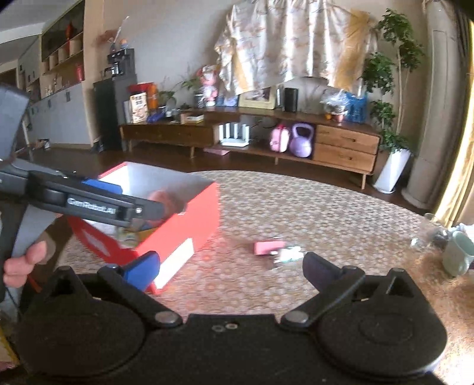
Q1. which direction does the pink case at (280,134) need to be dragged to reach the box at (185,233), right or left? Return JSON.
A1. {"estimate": "left"}

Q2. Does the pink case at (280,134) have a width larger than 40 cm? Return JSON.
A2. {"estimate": false}

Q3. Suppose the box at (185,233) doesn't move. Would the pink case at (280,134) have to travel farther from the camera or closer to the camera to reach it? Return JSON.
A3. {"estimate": "closer"}

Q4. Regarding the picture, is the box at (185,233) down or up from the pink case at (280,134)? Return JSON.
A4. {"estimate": "down"}

